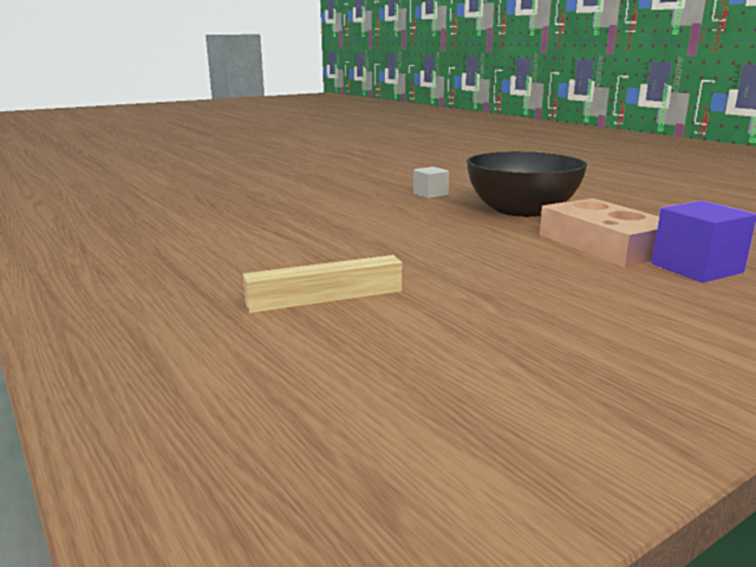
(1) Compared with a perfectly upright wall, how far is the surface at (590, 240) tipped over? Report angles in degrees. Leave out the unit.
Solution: 0
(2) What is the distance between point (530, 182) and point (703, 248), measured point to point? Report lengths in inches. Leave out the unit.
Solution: 7
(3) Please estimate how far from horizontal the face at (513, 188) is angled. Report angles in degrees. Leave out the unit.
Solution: 72
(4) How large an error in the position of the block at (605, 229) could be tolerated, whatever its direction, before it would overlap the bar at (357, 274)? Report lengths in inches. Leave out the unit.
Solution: 7
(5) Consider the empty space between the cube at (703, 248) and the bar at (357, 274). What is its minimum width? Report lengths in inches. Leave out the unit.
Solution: 9
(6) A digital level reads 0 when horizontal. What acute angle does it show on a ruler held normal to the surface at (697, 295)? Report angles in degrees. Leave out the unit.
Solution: 90
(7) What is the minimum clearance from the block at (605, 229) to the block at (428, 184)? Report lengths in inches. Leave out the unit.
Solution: 7
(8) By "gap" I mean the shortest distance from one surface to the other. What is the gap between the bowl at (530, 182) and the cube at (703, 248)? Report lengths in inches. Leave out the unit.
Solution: 5
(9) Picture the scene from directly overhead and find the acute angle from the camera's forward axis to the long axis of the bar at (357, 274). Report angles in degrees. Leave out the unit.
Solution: 70
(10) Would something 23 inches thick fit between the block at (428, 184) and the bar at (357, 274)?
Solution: No.
